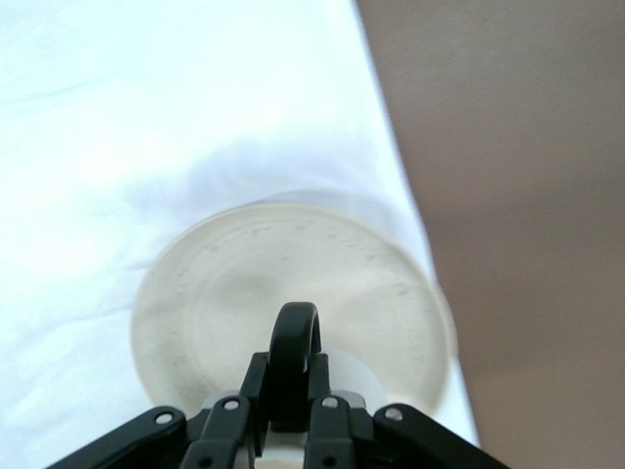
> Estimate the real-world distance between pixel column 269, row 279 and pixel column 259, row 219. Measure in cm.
Straight-line distance, pixel column 269, row 279 to pixel column 259, row 219: 4.5 centimetres.
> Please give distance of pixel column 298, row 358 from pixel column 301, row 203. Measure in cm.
In the real scene, pixel column 298, row 358 and pixel column 301, row 203 are separated by 13.5 centimetres, point to point.
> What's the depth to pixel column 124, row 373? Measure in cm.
Pixel column 124, row 373 appears at a camera distance of 31.4 centimetres.
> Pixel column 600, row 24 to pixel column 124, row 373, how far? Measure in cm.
The Euclidean distance from pixel column 600, row 24 to pixel column 124, row 373 measures 41.3 centimetres.
